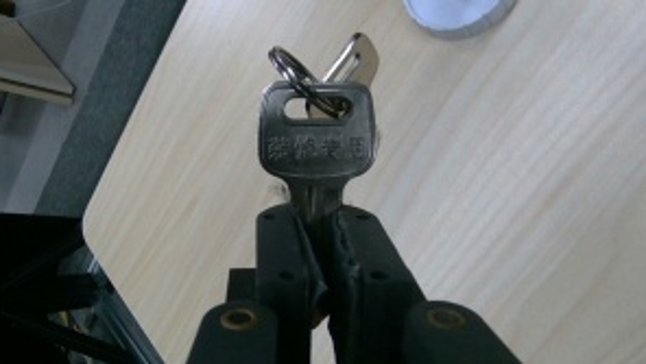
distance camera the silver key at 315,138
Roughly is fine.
Approximately 9 cm.

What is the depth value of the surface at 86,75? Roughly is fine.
Approximately 154 cm.

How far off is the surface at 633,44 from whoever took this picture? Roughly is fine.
Approximately 23 cm.

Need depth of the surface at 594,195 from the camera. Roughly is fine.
Approximately 23 cm.

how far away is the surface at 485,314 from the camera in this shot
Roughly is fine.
Approximately 26 cm.

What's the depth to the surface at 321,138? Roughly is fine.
Approximately 9 cm.

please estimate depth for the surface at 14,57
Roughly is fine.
Approximately 148 cm.

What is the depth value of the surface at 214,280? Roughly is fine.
Approximately 35 cm.

